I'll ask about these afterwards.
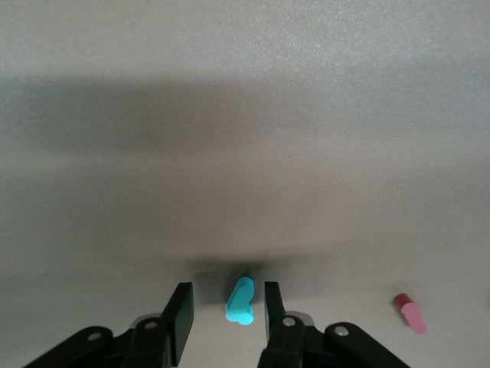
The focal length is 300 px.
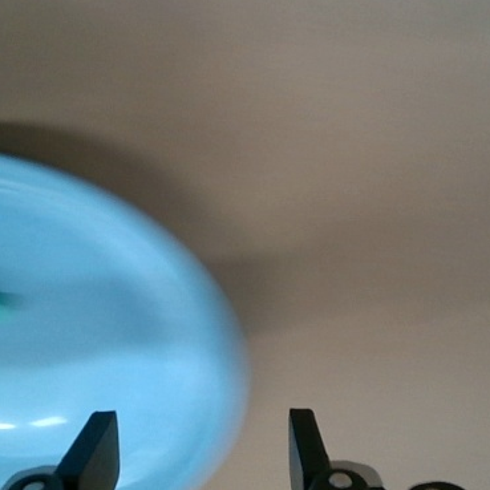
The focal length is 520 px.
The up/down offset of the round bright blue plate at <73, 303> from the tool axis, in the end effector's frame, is 3.6 centimeters up.
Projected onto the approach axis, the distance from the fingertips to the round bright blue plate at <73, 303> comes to 3.6 centimeters.
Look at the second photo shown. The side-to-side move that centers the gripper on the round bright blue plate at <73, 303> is 5.2 centimeters left.
